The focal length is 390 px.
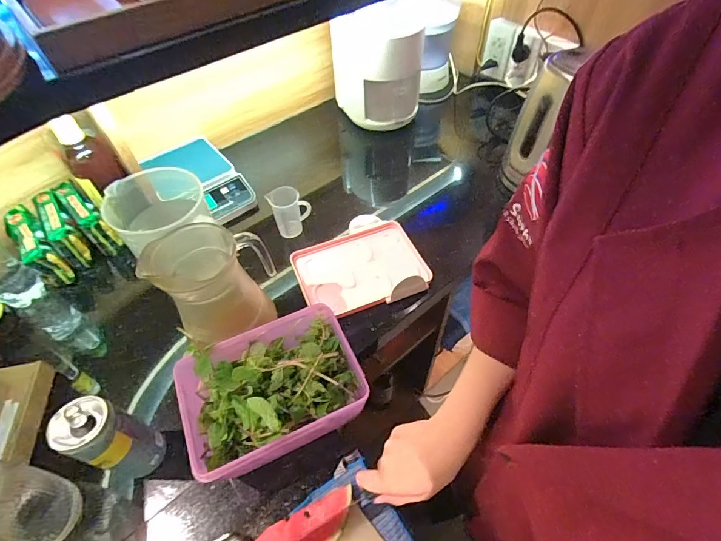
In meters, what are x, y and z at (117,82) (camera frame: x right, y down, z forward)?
(-0.301, -0.233, 0.480)

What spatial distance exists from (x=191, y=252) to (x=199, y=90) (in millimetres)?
470

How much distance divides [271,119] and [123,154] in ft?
1.37

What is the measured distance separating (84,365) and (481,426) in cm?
82.8

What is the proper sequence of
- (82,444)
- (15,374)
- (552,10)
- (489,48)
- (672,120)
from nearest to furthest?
1. (672,120)
2. (82,444)
3. (15,374)
4. (552,10)
5. (489,48)

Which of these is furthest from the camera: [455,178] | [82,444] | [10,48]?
[455,178]

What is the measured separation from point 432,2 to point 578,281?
94.5 centimetres

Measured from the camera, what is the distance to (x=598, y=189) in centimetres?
22.3

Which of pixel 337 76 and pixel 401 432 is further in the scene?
pixel 337 76

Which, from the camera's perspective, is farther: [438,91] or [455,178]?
[455,178]

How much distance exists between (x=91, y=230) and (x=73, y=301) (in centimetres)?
15.0

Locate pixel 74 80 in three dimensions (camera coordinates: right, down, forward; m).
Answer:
(-0.337, -0.224, 0.456)

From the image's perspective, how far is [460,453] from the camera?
0.40 meters

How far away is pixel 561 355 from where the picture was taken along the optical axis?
0.25 meters

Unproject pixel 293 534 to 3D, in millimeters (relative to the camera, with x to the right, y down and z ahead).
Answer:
(-75, 293, 429)

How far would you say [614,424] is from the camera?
0.749ft

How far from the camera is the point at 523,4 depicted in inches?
34.32

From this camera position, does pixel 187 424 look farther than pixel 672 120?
Yes

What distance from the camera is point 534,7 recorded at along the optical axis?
85.0 cm

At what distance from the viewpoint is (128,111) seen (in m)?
0.79

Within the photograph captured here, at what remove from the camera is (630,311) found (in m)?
0.21

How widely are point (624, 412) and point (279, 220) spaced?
0.59 meters

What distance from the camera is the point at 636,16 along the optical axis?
731 millimetres
